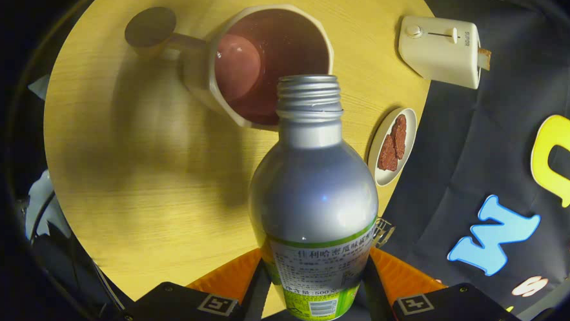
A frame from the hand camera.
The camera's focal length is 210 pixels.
depth of the round wooden table at (146,183) relative to the spot at pixel (293,242), how much more
Answer:
13.5 cm
the depth at the spot at pixel (144,160)?
Answer:
20.7 cm
how far away is the spot at pixel (331,300) from the camera in this shot
Answer:
9.8 cm
Find the distance between the spot at pixel (314,296) and the camera.
Answer:
9.6 cm
Tell me the distance between the camera and the spot at pixel (310,117).
Answer:
8.0 cm
For this image, determine the depth of the spot at pixel (307,7).
Answer:
21.7 cm
